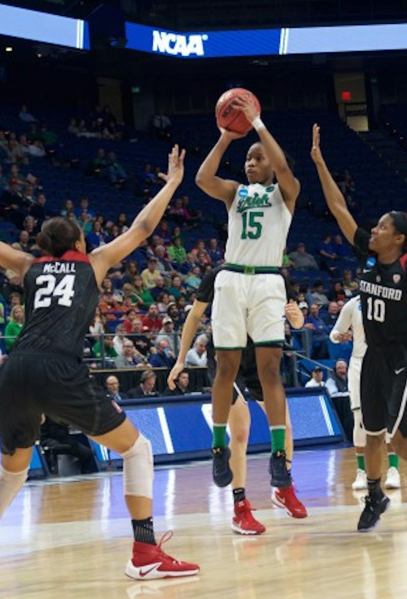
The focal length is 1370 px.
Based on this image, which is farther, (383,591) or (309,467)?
(309,467)

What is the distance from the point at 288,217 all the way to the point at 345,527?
199cm

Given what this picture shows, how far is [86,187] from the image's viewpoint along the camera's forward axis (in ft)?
95.1

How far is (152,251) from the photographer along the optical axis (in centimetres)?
2560

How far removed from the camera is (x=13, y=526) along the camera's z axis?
982cm

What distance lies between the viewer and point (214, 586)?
6.24 meters

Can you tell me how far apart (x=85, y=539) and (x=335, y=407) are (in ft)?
38.7

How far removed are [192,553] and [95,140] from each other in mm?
25619

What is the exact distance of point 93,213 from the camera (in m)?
26.7

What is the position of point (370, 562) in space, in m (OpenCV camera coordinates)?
(0.81, 1.27, 6.71)

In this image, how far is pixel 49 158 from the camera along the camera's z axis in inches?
1177

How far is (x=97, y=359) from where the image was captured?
18.0m

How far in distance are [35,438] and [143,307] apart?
15.2 meters

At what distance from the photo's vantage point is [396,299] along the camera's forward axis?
26.6 ft

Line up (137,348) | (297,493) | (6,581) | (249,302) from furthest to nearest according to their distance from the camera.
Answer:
(137,348) → (297,493) → (249,302) → (6,581)

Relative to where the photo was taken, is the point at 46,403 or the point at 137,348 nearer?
the point at 46,403

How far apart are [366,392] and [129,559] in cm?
179

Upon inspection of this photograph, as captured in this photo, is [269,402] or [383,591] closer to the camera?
[383,591]

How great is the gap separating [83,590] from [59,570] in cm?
86

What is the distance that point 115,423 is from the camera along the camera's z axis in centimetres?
659

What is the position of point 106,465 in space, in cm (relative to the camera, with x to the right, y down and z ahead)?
(-112, 191, 1583)

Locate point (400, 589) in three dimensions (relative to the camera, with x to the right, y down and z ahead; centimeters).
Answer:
(82, 121, 576)

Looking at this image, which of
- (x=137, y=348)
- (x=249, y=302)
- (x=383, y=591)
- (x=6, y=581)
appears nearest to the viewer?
(x=383, y=591)
